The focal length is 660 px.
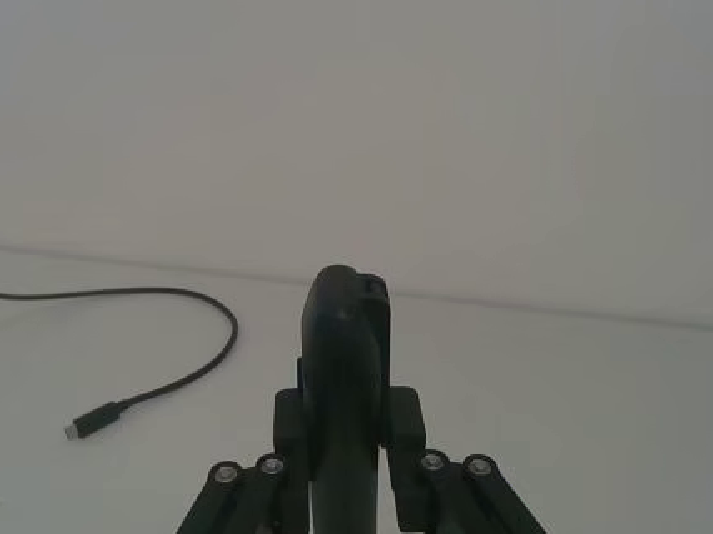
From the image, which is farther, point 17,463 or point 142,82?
point 142,82

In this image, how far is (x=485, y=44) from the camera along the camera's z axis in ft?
1.666

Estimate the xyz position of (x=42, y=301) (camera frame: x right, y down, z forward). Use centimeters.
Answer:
(-22.8, 2.5, 46.2)

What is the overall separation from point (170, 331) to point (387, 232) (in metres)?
0.222

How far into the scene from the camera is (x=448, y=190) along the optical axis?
0.562 metres

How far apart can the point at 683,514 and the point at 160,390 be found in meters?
0.290

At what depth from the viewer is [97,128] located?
55.4 cm

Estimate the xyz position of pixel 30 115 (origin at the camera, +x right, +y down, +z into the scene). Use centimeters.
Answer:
(-28.1, -13.1, 54.9)

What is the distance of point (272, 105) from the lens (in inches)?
21.19

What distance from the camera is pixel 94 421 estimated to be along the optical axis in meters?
0.347

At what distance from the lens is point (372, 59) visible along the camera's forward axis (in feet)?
1.697

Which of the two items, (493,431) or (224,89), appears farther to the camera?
(224,89)

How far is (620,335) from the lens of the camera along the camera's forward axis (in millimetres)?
475

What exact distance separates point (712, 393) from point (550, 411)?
113 mm

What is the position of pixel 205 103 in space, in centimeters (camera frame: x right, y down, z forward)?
(-12.5, -13.6, 54.0)

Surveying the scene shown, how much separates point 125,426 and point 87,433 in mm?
20

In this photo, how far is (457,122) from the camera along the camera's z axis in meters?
0.537

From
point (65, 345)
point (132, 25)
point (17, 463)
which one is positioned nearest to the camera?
point (17, 463)

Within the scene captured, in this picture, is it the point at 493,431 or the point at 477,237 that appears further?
the point at 477,237

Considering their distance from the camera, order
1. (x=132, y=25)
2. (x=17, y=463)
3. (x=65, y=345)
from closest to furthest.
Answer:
(x=17, y=463) < (x=65, y=345) < (x=132, y=25)

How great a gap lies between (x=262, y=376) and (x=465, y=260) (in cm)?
24.8

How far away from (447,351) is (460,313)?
52mm

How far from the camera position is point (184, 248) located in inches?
22.99
